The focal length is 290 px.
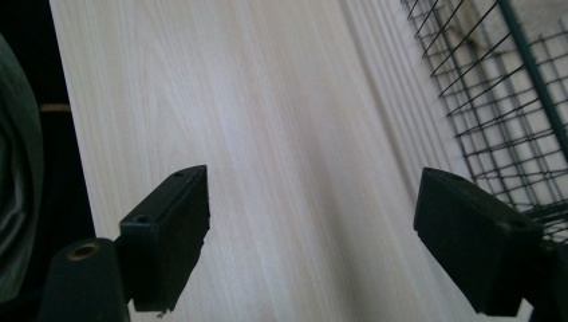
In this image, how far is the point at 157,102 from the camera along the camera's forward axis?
0.671 ft

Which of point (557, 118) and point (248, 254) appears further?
point (248, 254)

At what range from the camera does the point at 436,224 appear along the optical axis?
89 millimetres

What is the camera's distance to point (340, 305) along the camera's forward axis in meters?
0.173

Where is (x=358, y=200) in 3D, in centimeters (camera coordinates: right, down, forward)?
(4.6, 2.4, 17.9)

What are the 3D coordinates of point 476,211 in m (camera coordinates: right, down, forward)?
(0.048, 0.012, 0.071)

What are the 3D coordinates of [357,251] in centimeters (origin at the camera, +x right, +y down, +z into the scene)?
(4.4, 5.5, 17.5)

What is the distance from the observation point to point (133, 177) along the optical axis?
0.658ft

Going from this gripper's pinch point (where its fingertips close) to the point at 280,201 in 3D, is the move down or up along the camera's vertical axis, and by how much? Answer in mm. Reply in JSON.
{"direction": "down", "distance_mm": 19}

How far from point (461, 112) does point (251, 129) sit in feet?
0.430

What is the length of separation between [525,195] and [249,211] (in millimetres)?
163

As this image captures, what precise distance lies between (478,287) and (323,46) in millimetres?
163

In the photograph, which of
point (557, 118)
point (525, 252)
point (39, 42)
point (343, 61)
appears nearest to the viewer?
point (525, 252)

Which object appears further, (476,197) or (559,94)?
(559,94)

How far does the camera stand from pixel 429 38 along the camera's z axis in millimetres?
184

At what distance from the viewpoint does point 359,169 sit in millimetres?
181

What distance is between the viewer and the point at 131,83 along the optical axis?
209mm

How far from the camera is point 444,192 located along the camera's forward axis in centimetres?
8.4

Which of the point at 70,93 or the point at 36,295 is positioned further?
the point at 36,295

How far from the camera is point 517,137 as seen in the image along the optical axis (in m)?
0.170

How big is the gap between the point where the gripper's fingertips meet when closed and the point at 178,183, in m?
0.048

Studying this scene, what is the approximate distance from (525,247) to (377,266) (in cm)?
11.9

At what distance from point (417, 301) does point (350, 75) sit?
0.466 feet

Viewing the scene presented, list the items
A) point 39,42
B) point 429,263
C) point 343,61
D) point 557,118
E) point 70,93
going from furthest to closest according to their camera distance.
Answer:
1. point 39,42
2. point 70,93
3. point 343,61
4. point 429,263
5. point 557,118

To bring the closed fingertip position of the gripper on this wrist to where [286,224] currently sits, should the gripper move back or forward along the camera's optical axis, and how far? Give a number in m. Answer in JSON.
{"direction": "forward", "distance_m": 0.071}

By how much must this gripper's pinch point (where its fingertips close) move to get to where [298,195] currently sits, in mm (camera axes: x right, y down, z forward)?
(0, 15, 72)

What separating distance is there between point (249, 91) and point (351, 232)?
0.112m
